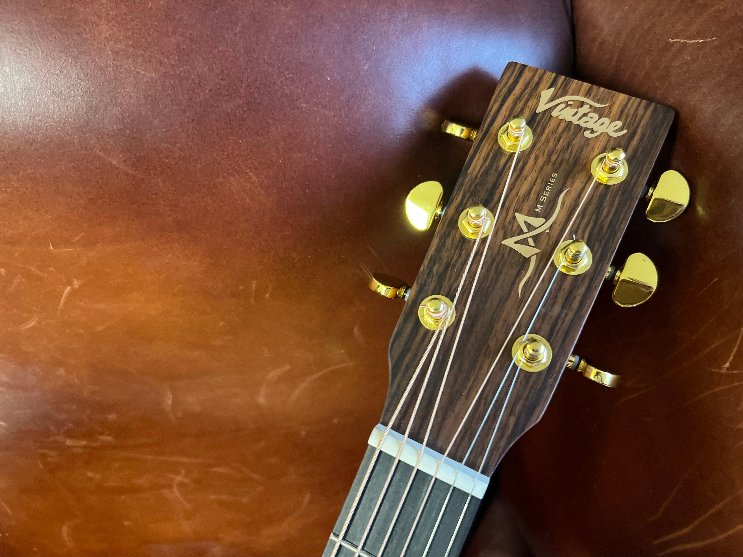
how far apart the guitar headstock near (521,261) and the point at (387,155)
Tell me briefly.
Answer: approx 76 millimetres
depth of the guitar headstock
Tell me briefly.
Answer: Roughly 274 millimetres from the viewpoint.
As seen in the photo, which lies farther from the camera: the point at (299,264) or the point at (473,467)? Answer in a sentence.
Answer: The point at (299,264) is further.
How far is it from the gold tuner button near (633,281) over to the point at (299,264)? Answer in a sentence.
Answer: It's about 141 millimetres.
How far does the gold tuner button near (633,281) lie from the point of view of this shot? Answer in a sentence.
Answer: That's 268 millimetres.
